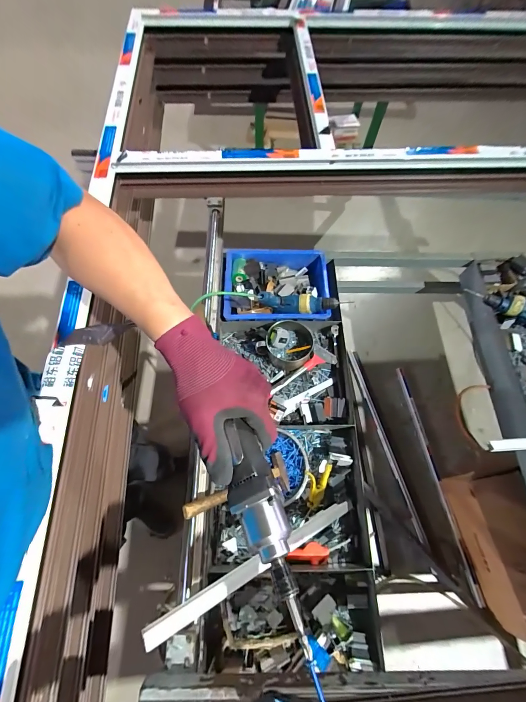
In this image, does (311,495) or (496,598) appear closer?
(311,495)

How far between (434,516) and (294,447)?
0.905m

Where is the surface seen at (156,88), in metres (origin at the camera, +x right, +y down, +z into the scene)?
(-0.337, -0.827, 0.952)

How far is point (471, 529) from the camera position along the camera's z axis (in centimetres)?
119.5

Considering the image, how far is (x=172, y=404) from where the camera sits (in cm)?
141.6

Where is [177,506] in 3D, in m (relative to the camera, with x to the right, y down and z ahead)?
(-0.347, 0.629, 1.222)

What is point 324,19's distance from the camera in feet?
3.016

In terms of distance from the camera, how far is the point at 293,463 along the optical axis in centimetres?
83.9

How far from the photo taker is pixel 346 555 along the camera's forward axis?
794 millimetres

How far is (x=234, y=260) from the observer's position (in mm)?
1071

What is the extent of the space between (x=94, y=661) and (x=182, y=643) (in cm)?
16.1

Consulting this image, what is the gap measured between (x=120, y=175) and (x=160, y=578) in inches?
52.05

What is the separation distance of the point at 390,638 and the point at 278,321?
4.135 feet

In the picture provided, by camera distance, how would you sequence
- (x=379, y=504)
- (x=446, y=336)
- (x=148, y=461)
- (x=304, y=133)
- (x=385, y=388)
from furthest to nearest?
(x=446, y=336)
(x=385, y=388)
(x=379, y=504)
(x=304, y=133)
(x=148, y=461)

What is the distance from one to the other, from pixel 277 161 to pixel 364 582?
0.981 m

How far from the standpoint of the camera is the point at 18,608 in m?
0.312

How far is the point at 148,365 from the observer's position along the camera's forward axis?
151.5cm

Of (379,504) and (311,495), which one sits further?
(379,504)

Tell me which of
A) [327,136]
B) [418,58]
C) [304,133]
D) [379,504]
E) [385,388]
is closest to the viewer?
[327,136]

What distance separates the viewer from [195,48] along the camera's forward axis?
2.865 feet

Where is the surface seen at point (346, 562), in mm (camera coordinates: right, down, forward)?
(218, 551, 784)

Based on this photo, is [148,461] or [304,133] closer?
[148,461]

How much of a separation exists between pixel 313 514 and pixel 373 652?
294 mm
